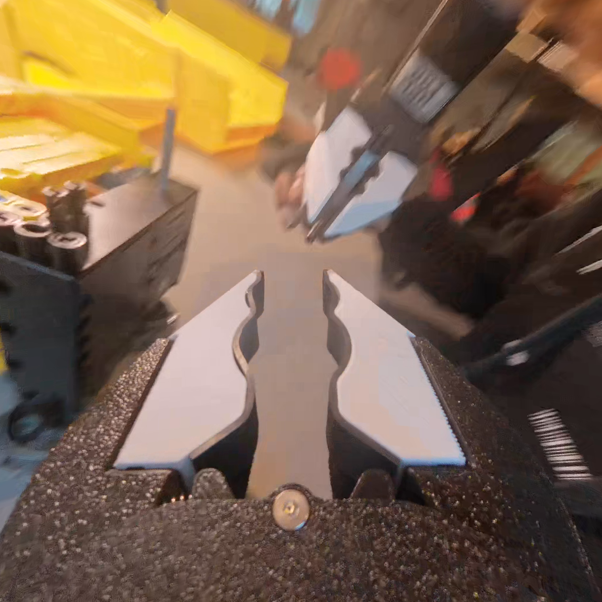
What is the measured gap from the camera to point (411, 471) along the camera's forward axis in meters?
0.06

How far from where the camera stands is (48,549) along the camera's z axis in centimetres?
5.0

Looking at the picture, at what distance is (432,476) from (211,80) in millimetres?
490

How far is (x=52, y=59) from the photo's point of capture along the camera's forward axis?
0.43 meters

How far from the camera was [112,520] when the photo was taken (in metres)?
0.05

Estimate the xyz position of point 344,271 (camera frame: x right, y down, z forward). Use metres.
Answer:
(0.052, -0.035, 0.383)

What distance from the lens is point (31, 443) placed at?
122mm

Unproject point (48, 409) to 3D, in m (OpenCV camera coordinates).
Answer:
(-0.094, 0.041, 0.118)

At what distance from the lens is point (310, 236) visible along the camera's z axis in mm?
158

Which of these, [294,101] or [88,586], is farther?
[294,101]

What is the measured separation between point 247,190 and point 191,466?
1.367 feet

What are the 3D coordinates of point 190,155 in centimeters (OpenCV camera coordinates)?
(-15.1, -19.7, 43.6)

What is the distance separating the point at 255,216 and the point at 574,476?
0.35 m

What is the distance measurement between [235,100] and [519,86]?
544.0 cm

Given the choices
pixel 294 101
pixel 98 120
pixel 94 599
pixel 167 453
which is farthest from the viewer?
pixel 294 101

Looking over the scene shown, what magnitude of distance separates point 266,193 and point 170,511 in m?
0.45

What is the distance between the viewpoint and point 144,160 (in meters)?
0.16

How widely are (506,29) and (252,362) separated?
0.25 m

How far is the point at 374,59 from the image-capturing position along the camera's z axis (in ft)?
14.13

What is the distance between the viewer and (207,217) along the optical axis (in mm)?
338

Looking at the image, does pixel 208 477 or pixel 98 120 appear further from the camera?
pixel 98 120

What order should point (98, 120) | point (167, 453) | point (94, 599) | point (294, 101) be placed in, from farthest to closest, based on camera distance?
1. point (294, 101)
2. point (98, 120)
3. point (167, 453)
4. point (94, 599)

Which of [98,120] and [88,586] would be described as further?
[98,120]
